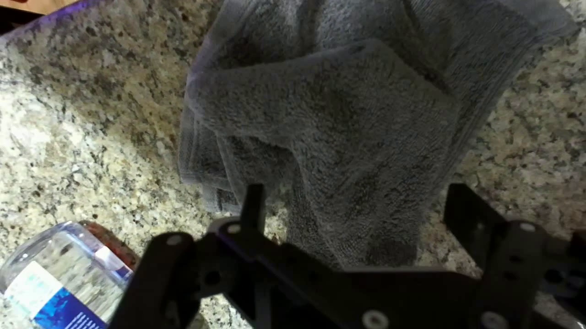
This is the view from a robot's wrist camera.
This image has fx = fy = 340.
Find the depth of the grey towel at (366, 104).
20.0 centimetres.
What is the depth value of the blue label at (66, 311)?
26.1 centimetres.
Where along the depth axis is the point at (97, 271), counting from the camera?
28.8 centimetres.
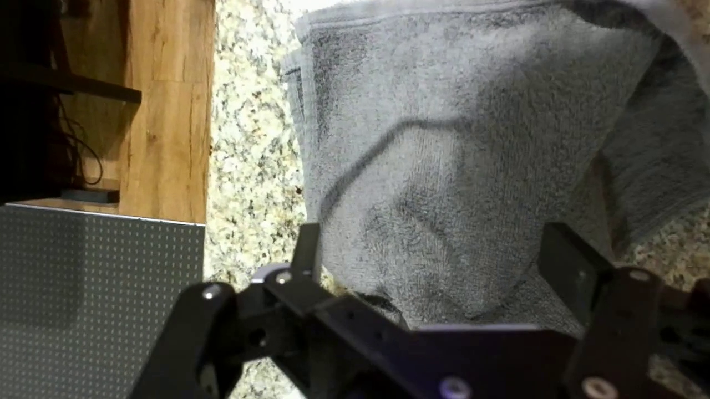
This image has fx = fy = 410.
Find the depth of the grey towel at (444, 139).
24.1 centimetres.
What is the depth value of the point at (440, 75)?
25.2 centimetres.
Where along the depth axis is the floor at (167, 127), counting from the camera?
121.7 centimetres.
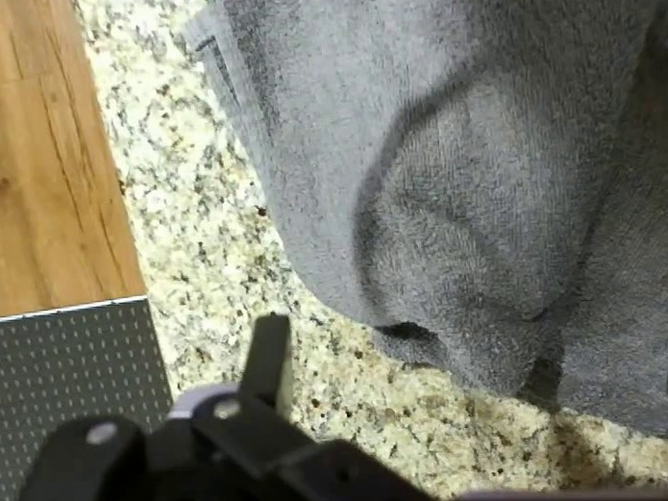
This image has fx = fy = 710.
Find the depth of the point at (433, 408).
41.6 centimetres.
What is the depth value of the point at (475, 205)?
30.3 centimetres.
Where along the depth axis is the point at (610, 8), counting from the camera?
27.6 centimetres.
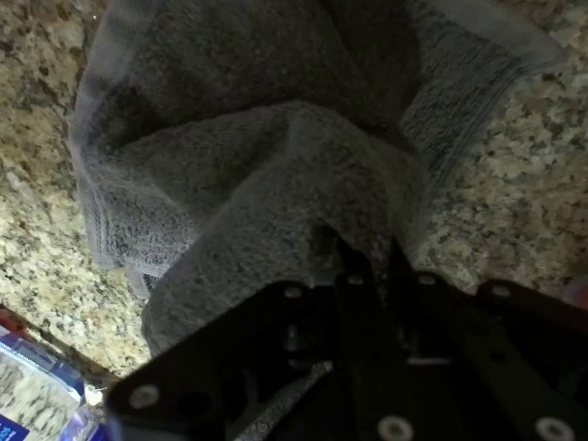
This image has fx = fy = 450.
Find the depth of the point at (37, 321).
33.1 centimetres.
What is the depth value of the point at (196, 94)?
21.3 centimetres.
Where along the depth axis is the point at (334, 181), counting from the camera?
15.2 centimetres.
